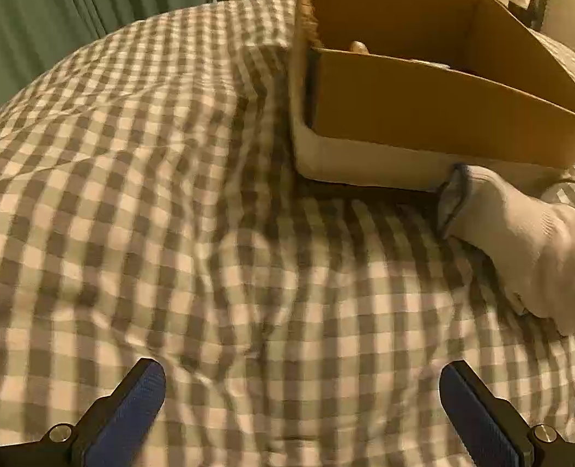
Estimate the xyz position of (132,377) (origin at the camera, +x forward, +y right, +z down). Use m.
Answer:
(0.089, -0.049, 0.043)

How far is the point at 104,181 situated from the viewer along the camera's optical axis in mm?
147

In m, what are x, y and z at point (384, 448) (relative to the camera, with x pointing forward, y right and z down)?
(0.137, 0.048, 0.107)

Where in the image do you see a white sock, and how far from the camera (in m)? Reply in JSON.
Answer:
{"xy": [532, 249], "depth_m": 0.142}

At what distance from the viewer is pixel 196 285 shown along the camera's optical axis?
0.163 meters

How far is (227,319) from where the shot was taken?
16.7 centimetres

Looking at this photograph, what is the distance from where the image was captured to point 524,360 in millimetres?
150

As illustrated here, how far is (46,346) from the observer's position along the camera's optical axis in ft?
0.310

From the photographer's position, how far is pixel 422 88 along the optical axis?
5.28 inches

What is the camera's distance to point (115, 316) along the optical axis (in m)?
0.127

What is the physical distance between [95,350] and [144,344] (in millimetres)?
26

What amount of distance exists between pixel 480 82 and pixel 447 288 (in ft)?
0.377

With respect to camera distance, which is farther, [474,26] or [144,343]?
[474,26]

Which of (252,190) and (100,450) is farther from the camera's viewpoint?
(252,190)

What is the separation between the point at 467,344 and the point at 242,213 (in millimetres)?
149

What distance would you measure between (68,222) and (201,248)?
0.252ft

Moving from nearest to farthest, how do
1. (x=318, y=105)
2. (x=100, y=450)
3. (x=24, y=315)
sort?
1. (x=100, y=450)
2. (x=24, y=315)
3. (x=318, y=105)

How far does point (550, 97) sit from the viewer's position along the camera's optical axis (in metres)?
0.177
